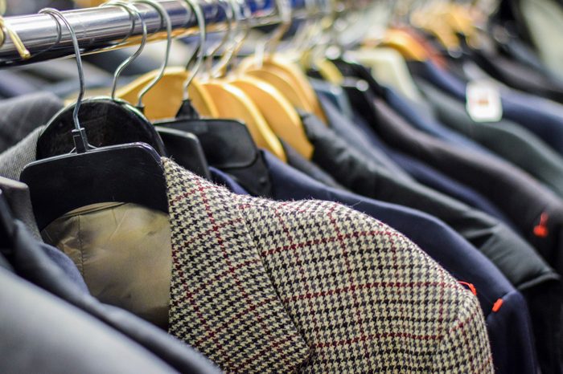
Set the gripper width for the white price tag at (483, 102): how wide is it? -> around 0.05 m
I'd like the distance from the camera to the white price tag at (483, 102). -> around 1.33 m
